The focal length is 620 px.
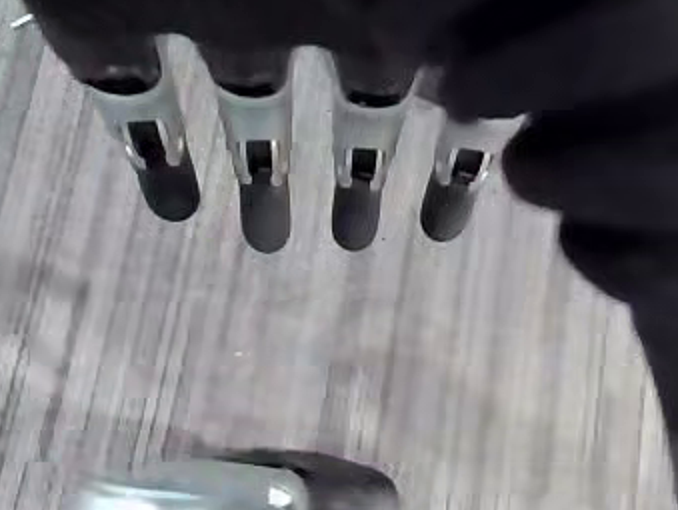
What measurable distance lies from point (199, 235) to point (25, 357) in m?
0.18

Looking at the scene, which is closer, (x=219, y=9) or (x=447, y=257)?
(x=219, y=9)

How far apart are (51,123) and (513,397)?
0.51m

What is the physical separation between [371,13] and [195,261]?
522mm

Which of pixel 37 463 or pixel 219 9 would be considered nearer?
pixel 219 9

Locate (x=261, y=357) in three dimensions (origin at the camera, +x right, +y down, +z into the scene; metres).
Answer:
(-0.072, 0.095, 0.567)

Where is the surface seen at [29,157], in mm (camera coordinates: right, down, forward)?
(-271, -83, 566)

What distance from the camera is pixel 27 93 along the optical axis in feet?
1.91

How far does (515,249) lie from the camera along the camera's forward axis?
682mm

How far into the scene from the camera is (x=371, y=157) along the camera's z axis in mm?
171

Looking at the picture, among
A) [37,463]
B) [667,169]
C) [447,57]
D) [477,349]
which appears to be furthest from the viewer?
[477,349]

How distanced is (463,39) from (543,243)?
650 millimetres

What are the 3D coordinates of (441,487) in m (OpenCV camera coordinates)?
(0.103, 0.229, 0.583)

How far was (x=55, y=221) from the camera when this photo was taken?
1.822 ft

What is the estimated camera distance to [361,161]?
0.562ft

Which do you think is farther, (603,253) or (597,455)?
(597,455)

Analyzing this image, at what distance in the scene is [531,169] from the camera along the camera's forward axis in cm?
7.7

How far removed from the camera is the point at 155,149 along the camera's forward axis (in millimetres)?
144

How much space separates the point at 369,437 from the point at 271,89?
47.7cm

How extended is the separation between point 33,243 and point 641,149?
568 millimetres

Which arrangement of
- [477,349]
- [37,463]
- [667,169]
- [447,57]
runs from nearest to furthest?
[667,169] → [447,57] → [37,463] → [477,349]

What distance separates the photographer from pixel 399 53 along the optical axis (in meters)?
0.08

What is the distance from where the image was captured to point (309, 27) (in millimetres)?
82
